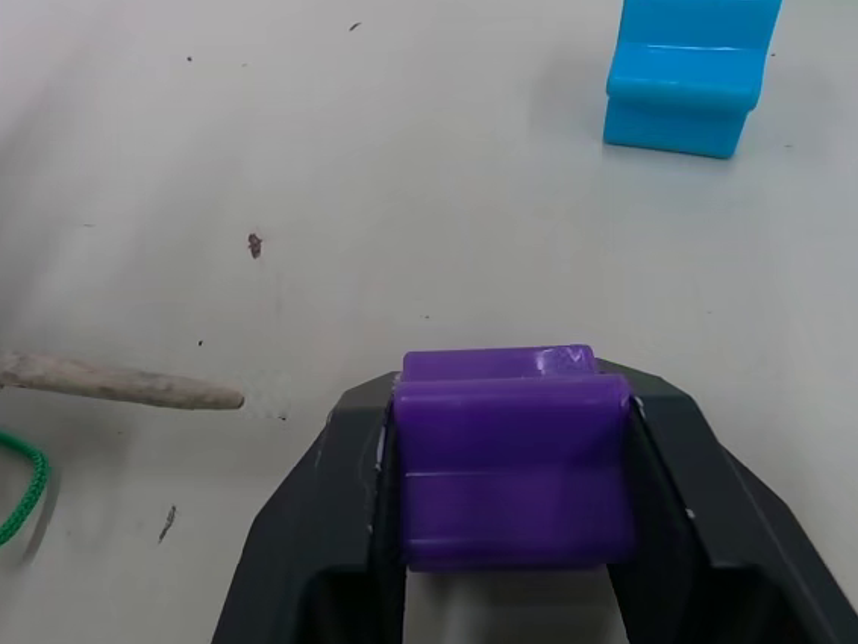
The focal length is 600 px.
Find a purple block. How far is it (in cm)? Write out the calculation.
Position in the image: (508, 453)
Edge pixels: (510, 349), (517, 567)
Span in the image = sqrt((517 - 510)^2 + (567 - 349)^2) = 218 px
Physical span ≈ 3.0 cm
Depth = focal length * physical span / span in the image = 600 * 3.0 / 218 = 8.3 cm
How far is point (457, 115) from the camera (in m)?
0.154
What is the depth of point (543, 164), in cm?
14.0
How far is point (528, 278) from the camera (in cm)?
12.3
